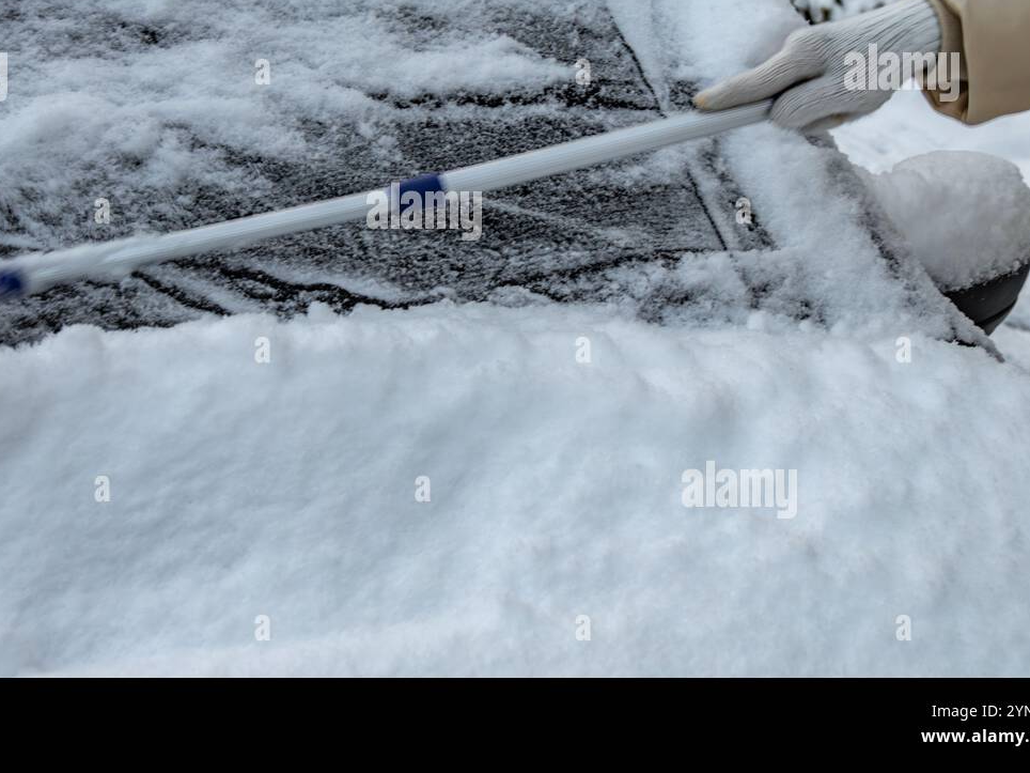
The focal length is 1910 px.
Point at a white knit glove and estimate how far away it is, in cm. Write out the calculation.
Pixel: (830, 68)
Edge pixels: (700, 107), (938, 20)
Span in the image = √((938 - 700)² + (107 - 20)²) = 253 px
Physical span ≈ 22.1 cm
Depth = focal length × physical span / span in the image = 1910 × 22.1 / 253 = 166.8 cm
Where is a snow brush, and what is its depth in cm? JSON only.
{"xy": [251, 227], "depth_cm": 154.1}
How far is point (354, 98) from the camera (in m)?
1.706
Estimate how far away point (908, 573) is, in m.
1.357
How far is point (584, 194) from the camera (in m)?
1.664
